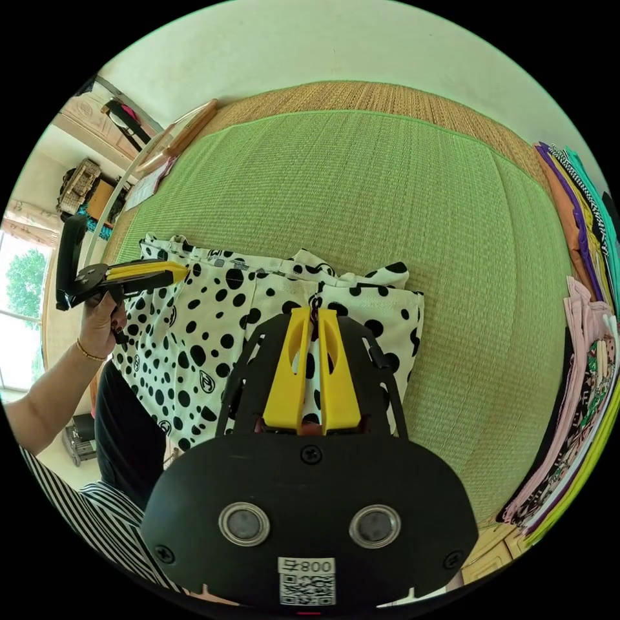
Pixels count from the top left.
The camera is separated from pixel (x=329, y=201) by 0.204 m.
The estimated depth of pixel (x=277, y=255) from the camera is 0.211 m.
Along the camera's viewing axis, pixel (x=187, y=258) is 0.224 m out.
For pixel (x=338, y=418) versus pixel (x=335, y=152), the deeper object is pixel (x=335, y=152).
